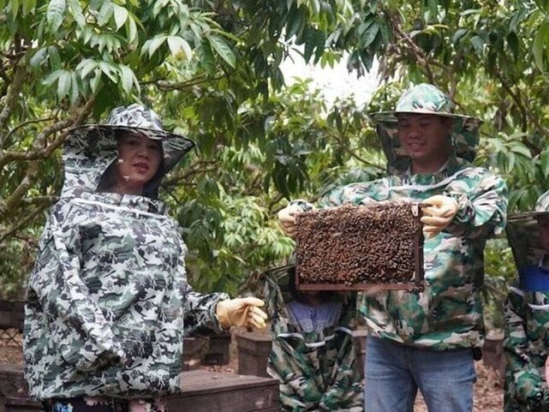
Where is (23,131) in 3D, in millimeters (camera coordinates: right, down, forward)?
(-1742, -517, 6040)

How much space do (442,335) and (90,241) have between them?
1329 mm

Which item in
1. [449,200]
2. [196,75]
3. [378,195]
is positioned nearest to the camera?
[449,200]

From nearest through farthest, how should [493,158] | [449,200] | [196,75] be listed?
[449,200]
[493,158]
[196,75]

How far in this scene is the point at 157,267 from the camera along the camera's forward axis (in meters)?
3.13

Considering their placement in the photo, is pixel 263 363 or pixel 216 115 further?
pixel 263 363

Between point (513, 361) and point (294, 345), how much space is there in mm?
934

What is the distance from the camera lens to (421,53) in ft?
18.3

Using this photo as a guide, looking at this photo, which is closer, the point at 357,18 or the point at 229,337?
the point at 357,18

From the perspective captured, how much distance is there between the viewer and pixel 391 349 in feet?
11.1

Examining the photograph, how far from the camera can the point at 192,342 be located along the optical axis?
8462 mm

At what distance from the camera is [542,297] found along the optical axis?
3632mm

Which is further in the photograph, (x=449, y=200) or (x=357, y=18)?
(x=357, y=18)

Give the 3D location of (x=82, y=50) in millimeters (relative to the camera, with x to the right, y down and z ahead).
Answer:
(-822, -664, 3728)

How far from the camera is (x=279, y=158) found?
543cm

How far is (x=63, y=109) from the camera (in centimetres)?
504

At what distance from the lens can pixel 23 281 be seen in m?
10.3

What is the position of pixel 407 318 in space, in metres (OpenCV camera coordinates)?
(0.50, 0.42, 3.26)

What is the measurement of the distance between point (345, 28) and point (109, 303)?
2.52 metres

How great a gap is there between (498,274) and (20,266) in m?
5.54

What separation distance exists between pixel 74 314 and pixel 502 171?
2531 millimetres

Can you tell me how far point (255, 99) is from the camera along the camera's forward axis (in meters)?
5.38

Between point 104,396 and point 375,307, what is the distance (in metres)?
1.08
